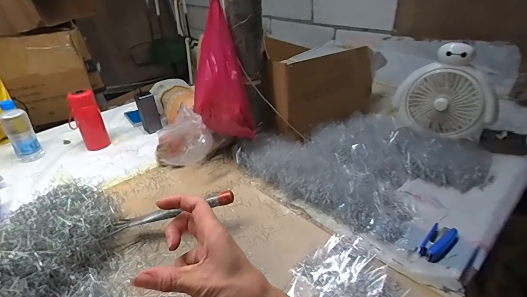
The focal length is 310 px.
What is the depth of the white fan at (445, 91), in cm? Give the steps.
Endpoints: (391, 101), (498, 101)
Physical span ≈ 31.4 cm
Span in the image = 498 - 391 = 107 px
Depth = focal length × physical span / span in the image = 310 × 31.4 / 107 = 91.0 cm
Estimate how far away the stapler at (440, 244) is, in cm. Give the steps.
Endpoints: (452, 228), (429, 262)
Physical span ≈ 8.0 cm
Span in the image = √((452 - 429)² + (262 - 228)²) = 41 px
Depth = focal length × physical span / span in the image = 310 × 8.0 / 41 = 60.5 cm
